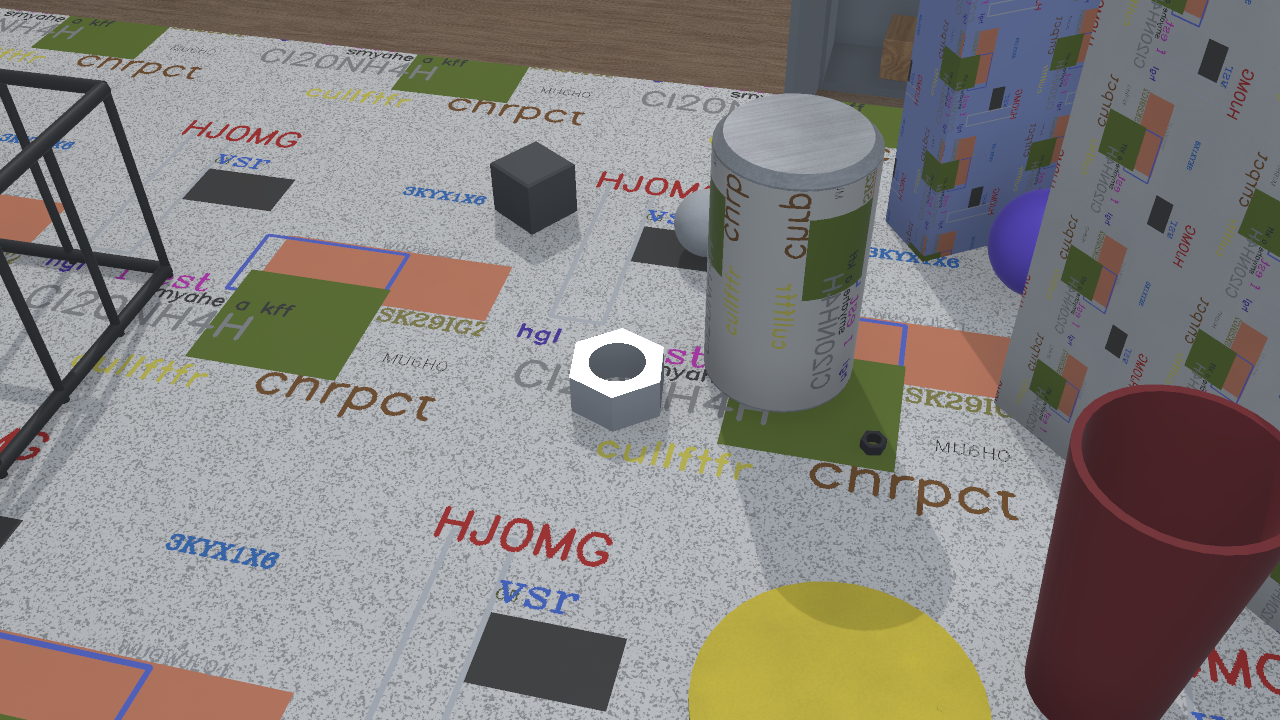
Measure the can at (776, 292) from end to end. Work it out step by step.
Physical size ≈ 13.1 cm
Opposite edges: (759, 408), (806, 94)
Apparent size = sqrt((806 - 759)^2 + (408 - 94)^2) = 317 px
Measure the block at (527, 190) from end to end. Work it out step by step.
Physical size ≈ 4.8 cm
Opposite edges: (495, 207), (574, 167)
Apparent size = sqrt((574 - 495)^2 + (207 - 167)^2) = 89 px
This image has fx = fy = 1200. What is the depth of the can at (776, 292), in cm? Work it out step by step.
Depth = focal length * physical size / apparent size = 1200 * 13.1 / 317 = 49.6 cm
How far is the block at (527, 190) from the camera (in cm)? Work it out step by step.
Depth = focal length * physical size / apparent size = 1200 * 4.8 / 89 = 64.7 cm
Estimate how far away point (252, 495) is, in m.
0.48
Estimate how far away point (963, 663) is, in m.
0.42
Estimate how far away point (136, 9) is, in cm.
253.9
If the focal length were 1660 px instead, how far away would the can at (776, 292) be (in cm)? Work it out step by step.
Depth = focal length * physical size / apparent size = 1660 * 13.1 / 317 = 68.6 cm
